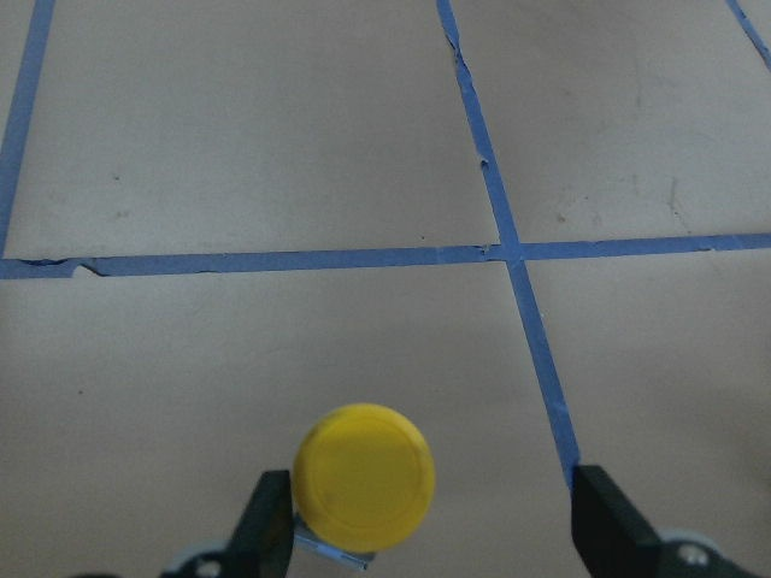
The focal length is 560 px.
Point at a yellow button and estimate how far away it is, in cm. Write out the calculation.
Location: (363, 476)
Opposite edges: (313, 428), (414, 529)
Apparent span = √((414 − 313)² + (529 − 428)²) = 143 px
True span ≈ 3.7 cm
Distance = focal length × true span / apparent span = 560 × 3.7 / 143 = 14.5 cm
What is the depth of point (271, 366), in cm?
24.1
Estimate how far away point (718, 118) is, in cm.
36.5
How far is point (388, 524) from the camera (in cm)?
14.4
